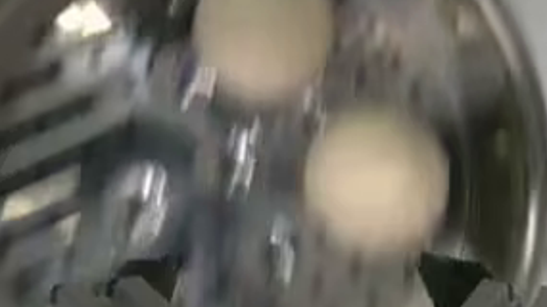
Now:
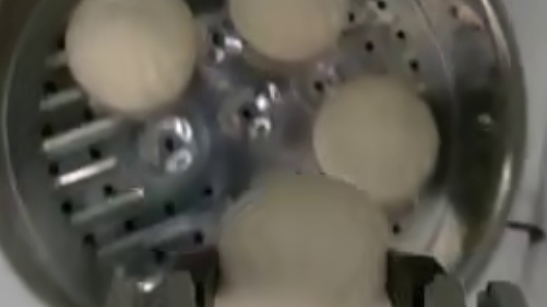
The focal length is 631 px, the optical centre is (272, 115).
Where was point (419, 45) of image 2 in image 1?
[418, 64]
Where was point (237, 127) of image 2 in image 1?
[213, 180]
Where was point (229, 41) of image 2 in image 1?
[199, 79]
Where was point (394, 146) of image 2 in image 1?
[398, 185]
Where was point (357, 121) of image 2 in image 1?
[353, 159]
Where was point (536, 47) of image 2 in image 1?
[542, 56]
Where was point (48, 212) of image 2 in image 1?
out of view
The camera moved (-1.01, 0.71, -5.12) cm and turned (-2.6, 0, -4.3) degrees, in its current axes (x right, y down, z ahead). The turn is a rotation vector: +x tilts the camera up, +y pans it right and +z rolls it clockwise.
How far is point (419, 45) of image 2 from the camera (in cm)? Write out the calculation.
In image 1: (418, 64)
Lens distortion: small
Corrected for the turn = (418, 64) rotated by (2.6, 0, 4.3) degrees = (423, 46)
Disparity in x = 423 - 419 = 4 px, too small to triangulate
Estimated depth: about 41.3 cm
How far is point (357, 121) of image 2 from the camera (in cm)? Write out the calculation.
In image 1: (353, 159)
Lens distortion: small
Corrected for the turn = (353, 159) rotated by (2.6, 0, 4.3) degrees = (350, 136)
Disparity in y = 136 - 121 = 15 px
Pixels from centre = 136 - 115 = 21 px
Depth = (focal length * move down - pixels from centre * move ahead) / disparity = (631 * 0.71 - 21 * (-5.12)) / 15 = (448.01 - (-107.52)) / 15 = 555.53 / 15 = 37.0 cm
